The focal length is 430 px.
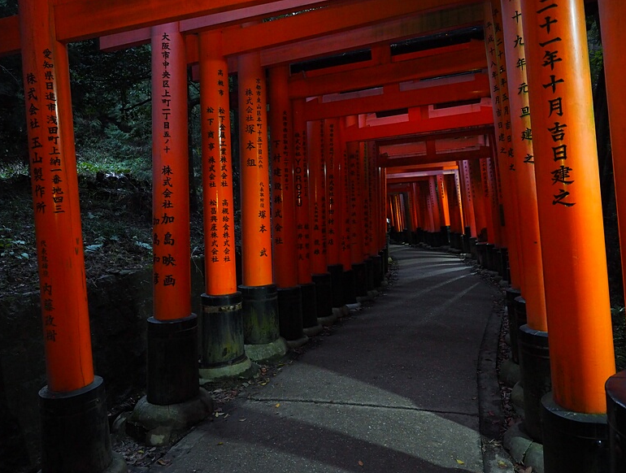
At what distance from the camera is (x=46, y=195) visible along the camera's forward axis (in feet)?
9.83

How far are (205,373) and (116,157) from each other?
8.36 m

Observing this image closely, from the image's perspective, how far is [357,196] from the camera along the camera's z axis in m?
10.3

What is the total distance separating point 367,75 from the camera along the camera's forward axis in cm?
647

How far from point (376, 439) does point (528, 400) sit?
1.19 metres

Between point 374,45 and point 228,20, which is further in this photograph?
point 374,45

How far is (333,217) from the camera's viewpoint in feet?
28.4

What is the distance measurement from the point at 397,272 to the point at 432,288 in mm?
4117

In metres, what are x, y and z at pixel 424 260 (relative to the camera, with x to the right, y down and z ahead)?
(4.57, 0.98, 17.74)

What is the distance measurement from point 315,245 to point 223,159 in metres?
3.17

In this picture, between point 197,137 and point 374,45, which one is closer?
point 374,45

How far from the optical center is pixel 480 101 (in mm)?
9943

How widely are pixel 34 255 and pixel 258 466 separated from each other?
4.24m

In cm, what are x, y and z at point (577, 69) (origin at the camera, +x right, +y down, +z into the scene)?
(138, -87, 225)

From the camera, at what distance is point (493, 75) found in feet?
14.7

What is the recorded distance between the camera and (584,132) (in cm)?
223

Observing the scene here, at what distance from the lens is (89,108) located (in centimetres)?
833

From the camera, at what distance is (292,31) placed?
15.1 ft

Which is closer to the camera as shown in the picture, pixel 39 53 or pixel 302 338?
pixel 39 53

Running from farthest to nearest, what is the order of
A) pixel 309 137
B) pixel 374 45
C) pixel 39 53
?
pixel 309 137 > pixel 374 45 > pixel 39 53

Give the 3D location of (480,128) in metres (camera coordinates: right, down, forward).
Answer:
(4.02, -2.62, 10.41)

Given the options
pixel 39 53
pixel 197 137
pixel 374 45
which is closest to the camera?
pixel 39 53

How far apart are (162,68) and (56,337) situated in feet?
8.98
